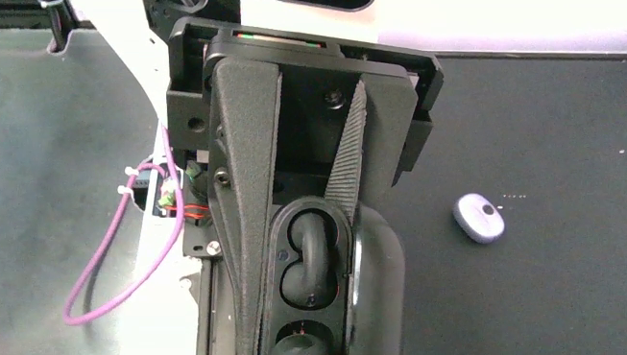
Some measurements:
Tell me the distance from the viewpoint to the surface at (311, 78). [cm] Looking through the camera, the surface at (311, 78) is about 14.3 cm away.
How far apart are the surface at (472, 208) and the surface at (221, 346) in real space, point to point, in cm? Between the surface at (472, 208) and the surface at (221, 346), the distance is 32.5 cm.
the surface at (333, 183) or the surface at (516, 222) nearer to camera When the surface at (333, 183) and the surface at (516, 222) are compared by distance to the camera, the closer is the surface at (333, 183).
